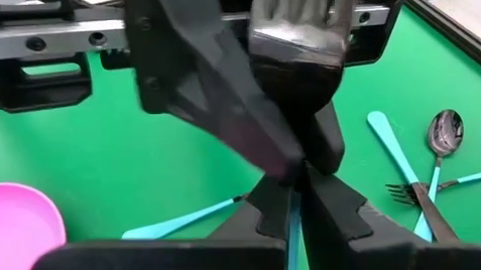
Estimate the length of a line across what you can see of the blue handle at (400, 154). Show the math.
Real size ≈ 9.5 cm
Edges: (371, 111), (417, 180)
Apparent size = sqrt((417 - 371)^2 + (180 - 111)^2) = 83 px
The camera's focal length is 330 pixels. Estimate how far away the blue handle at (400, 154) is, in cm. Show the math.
Depth = focal length * real size / apparent size = 330 * 9.5 / 83 = 37.8 cm
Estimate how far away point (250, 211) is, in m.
0.069
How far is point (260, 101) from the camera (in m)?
0.092
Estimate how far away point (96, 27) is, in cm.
12.3
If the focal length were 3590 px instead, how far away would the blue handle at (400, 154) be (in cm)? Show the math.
Depth = focal length * real size / apparent size = 3590 * 9.5 / 83 = 410.9 cm
